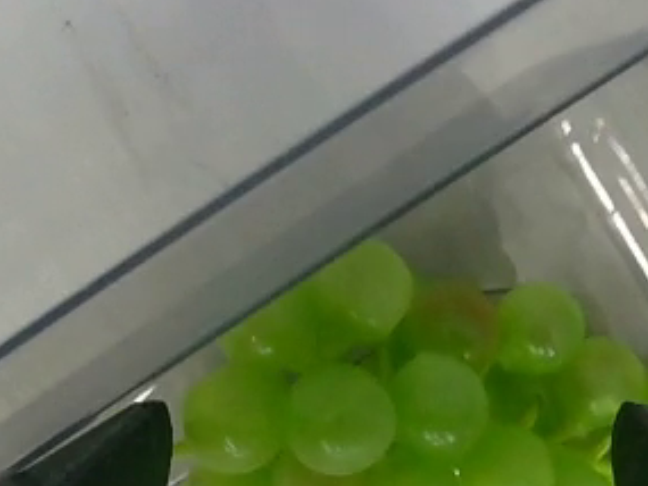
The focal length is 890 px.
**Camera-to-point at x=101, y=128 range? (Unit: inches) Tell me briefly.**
Depth: 7.2 in.

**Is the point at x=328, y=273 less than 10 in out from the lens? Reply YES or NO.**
YES

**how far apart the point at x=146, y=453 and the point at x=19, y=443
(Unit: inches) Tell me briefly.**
It comes to 2.8 in.

